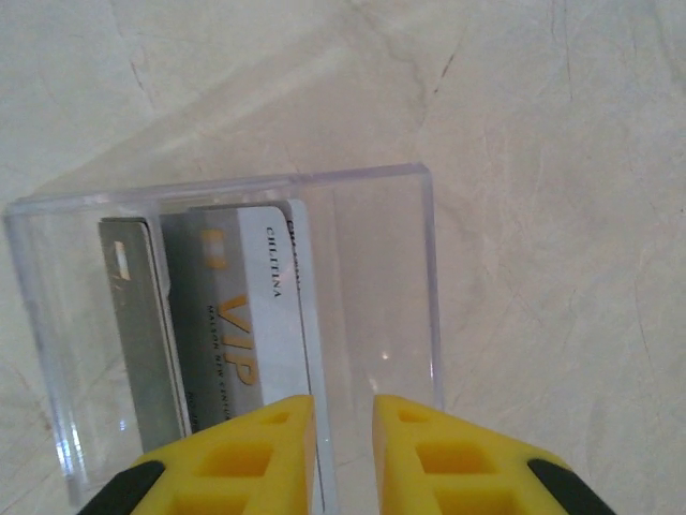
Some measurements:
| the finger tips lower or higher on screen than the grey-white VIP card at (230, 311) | lower |
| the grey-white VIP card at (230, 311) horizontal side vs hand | left |
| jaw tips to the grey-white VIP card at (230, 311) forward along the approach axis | 0.030 m |
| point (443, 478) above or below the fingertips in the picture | below |
